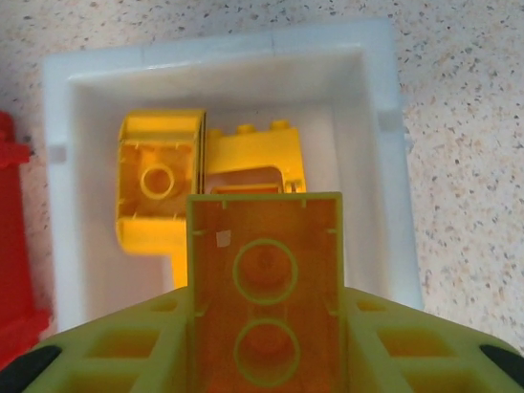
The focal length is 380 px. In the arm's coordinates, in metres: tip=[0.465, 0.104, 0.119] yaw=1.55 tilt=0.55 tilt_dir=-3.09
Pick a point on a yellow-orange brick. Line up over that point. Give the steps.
Yellow-orange brick: pixel (265, 269)
Spot straight below the gripper: (267, 306)
Gap right in the image ≈ 0.000 m
Gap up in the image ≈ 0.011 m
Image right, in the arm's axes = (cos(yaw), sin(yaw)) = (cos(1.55), sin(1.55)) = (0.021, 1.000)
Image up, in the arm's axes = (-sin(yaw), cos(yaw)) = (-1.000, 0.021)
Move = gap right × image right + gap up × image up = 0.000 × (0.021, 1.000) + 0.011 × (-1.000, 0.021) = (-0.011, 0.000) m
New position = tip + move = (0.465, 0.104) + (-0.011, 0.000) = (0.454, 0.104) m
Distance to move = √((-0.011)² + 0.000²) = 0.011 m
Lined up before moving (within 0.02 m)? 0.011 < 0.02, so yes
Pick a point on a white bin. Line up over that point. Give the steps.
White bin: pixel (384, 124)
Spot straight below the gripper: (267, 306)
Gap right in the image ≈ 0.037 m
Gap up in the image ≈ 0.050 m
Image right, in the arm's axes = (cos(yaw), sin(yaw)) = (cos(1.55), sin(1.55)) = (0.021, 1.000)
Image up, in the arm's axes = (-sin(yaw), cos(yaw)) = (-1.000, 0.021)
Move = gap right × image right + gap up × image up = 0.037 × (0.021, 1.000) + 0.050 × (-1.000, 0.021) = (-0.049, 0.038) m
New position = tip + move = (0.465, 0.104) + (-0.049, 0.038) = (0.416, 0.142) m
Distance to move = √((-0.049)² + 0.038²) = 0.062 m
Lined up before moving (within 0.02 m)? 0.062 ≥ 0.02, so no
